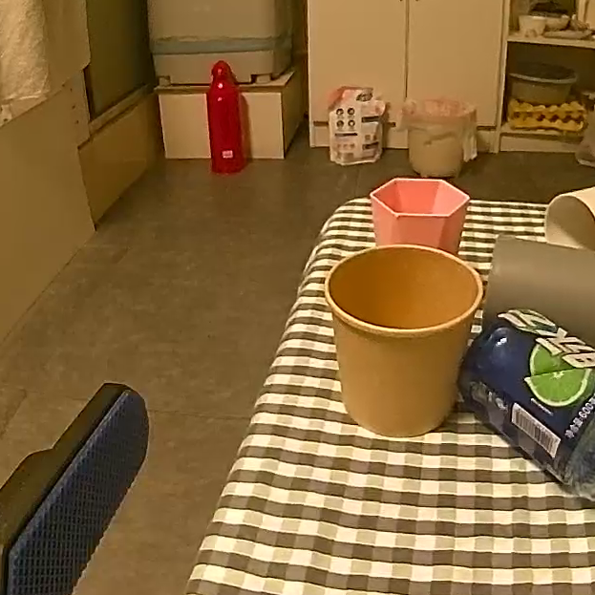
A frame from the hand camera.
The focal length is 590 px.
Query: If this photo were mirrored horizontally, would the pink hexagonal cup at (436, 219) appear to the right or left of the blue plastic bottle at (538, 387)?
A: right
B: left
Result: A
Query: Suppose the left side of the image were blacked out. Would the brown paper cup at (405, 305) be hidden?
A: yes
B: no
Result: B
Query: Which side of the pink hexagonal cup at (436, 219), left or right as the camera sees it, would you poke so that it slides closer to the blue plastic bottle at (538, 387)?
A: right
B: left
Result: B
Query: If this photo were cropped to just its left half, would most of the brown paper cup at (405, 305) survive the crop?
A: yes
B: no
Result: B
